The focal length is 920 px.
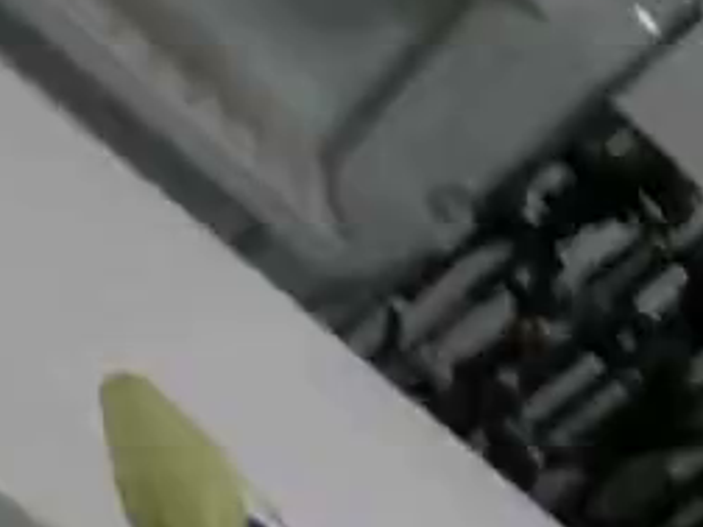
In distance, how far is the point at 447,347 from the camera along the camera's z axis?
49.91 inches

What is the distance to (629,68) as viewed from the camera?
961mm

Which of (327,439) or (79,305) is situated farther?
(327,439)

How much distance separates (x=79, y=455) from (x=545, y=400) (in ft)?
3.814

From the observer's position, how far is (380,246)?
41.82 inches

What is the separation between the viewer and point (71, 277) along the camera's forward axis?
417 mm

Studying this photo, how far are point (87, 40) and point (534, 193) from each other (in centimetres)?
67.4

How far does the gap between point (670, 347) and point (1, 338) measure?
123.4 cm

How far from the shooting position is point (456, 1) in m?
1.389

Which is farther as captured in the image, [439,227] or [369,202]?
[369,202]

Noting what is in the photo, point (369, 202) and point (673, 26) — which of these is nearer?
point (673, 26)

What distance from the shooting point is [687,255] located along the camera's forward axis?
4.401ft

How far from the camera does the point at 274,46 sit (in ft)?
4.532

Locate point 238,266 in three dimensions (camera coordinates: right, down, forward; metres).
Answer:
(-0.076, 0.002, 0.610)

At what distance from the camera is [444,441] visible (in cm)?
68.3

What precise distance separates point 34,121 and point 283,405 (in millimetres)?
214

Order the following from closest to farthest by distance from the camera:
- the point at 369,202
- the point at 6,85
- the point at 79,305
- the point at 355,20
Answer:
the point at 79,305
the point at 6,85
the point at 369,202
the point at 355,20

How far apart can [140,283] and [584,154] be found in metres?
0.969

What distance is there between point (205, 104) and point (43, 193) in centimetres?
65.4

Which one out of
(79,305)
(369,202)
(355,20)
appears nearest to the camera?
(79,305)

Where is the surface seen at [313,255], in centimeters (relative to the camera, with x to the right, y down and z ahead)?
(-4.8, -0.8, 108.7)

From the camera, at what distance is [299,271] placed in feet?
3.824

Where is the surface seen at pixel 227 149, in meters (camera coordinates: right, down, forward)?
(-0.141, -0.127, 1.036)
